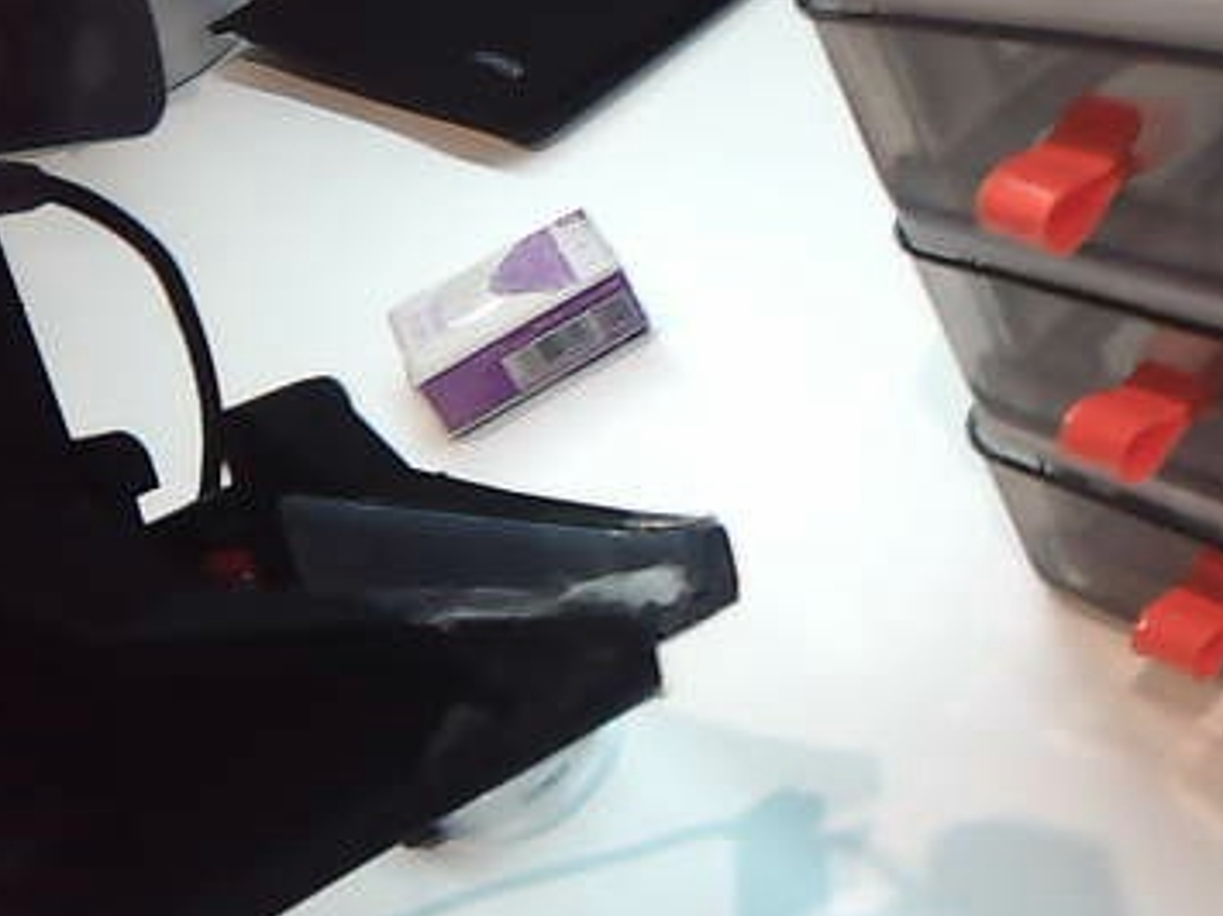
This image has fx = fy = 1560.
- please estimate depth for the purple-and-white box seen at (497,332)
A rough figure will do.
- 49cm or so.
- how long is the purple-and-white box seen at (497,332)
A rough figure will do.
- around 7cm
